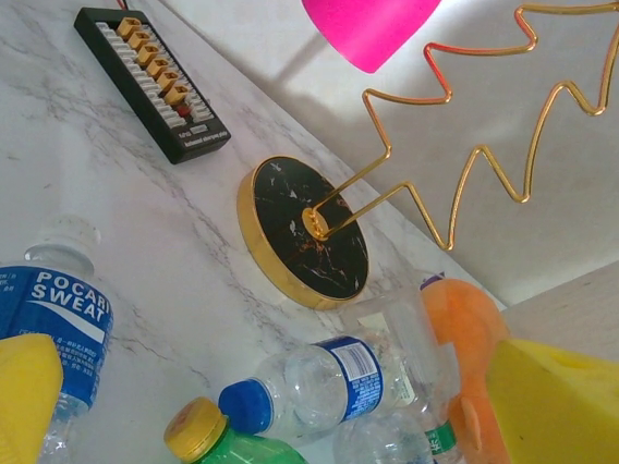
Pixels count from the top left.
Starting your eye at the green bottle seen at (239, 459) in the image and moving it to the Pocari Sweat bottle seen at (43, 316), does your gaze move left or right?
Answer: left
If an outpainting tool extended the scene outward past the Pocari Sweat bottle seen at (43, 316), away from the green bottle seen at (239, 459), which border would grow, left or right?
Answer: left
